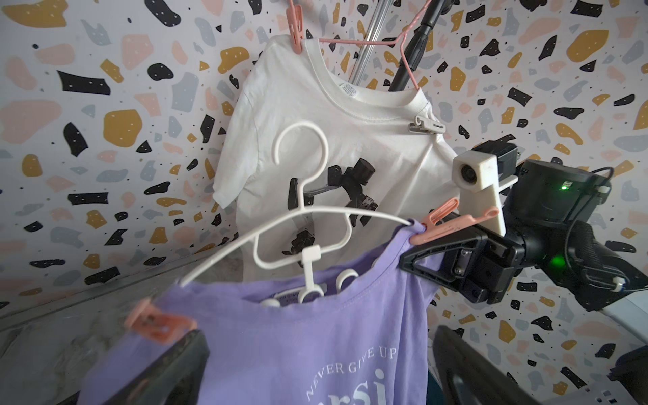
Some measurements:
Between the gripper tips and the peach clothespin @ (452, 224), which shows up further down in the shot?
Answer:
The gripper tips
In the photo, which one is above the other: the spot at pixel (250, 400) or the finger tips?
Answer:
The finger tips
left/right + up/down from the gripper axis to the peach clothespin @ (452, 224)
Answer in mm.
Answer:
Right: 131 mm / down: 25 mm
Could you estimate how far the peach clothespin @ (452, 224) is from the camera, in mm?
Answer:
Approx. 225 mm
